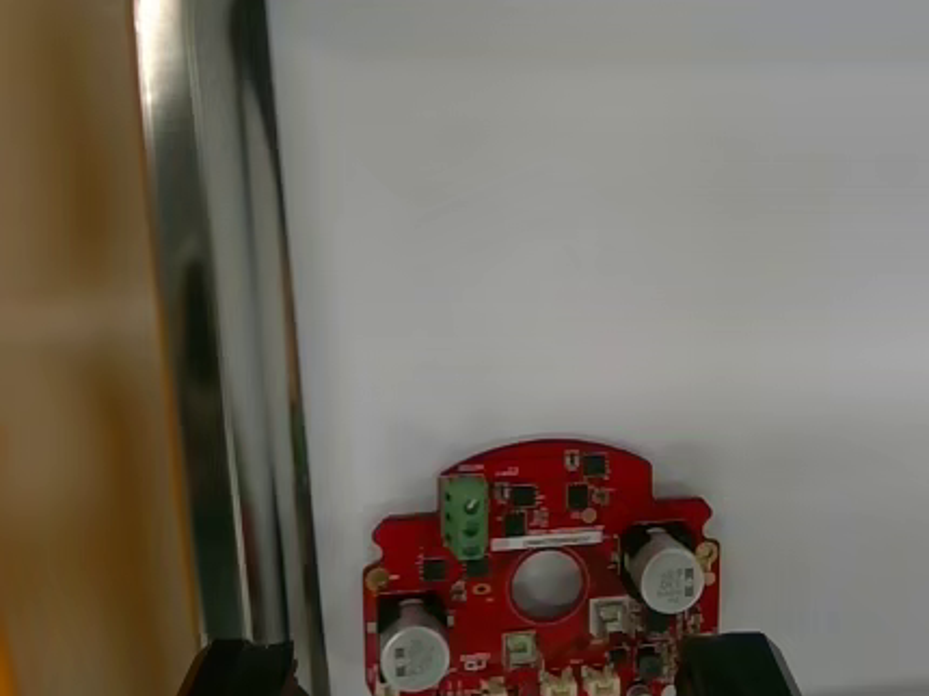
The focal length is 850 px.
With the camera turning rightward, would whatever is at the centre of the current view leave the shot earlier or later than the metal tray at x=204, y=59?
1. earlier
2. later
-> 2.
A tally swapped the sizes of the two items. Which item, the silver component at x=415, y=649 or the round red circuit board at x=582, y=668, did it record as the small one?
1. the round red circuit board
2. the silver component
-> 1.
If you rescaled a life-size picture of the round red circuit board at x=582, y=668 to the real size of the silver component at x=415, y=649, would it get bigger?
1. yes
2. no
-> 2.
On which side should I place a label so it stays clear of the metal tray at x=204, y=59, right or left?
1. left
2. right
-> 2.
